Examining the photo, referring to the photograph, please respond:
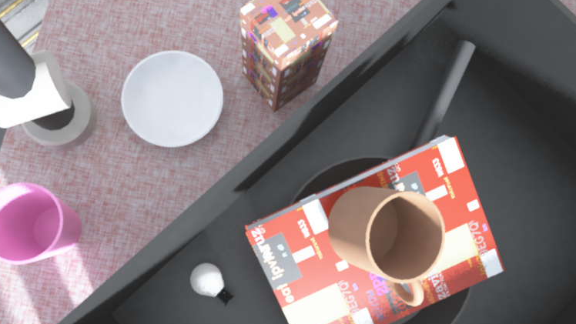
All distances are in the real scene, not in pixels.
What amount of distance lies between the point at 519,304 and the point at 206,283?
0.40 metres

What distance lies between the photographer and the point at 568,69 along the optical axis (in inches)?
24.06

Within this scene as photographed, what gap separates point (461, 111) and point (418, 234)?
26.4 cm

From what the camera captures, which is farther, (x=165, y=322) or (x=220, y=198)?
(x=165, y=322)

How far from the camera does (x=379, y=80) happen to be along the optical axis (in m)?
0.71

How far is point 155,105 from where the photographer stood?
678mm

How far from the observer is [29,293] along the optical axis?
626mm

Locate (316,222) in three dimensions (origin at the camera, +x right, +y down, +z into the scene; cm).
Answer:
(3.0, 6.4, 54.3)

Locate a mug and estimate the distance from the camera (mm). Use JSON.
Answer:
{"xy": [392, 236], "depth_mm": 544}

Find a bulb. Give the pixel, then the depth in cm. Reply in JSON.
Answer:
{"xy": [209, 282], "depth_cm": 60.5}

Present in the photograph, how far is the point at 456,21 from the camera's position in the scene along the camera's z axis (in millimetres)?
708

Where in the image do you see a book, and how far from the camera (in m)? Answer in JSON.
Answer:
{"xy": [353, 294], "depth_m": 0.562}

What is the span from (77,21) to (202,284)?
15.35 inches

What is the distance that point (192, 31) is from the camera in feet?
2.31

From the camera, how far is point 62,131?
2.071 feet

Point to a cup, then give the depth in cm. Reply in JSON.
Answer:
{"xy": [27, 224], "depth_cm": 62.2}

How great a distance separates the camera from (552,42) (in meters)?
0.60

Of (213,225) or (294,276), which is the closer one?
(294,276)

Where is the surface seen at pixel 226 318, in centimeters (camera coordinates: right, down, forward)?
(-7.5, 19.1, 63.3)

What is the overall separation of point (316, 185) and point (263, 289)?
0.474ft
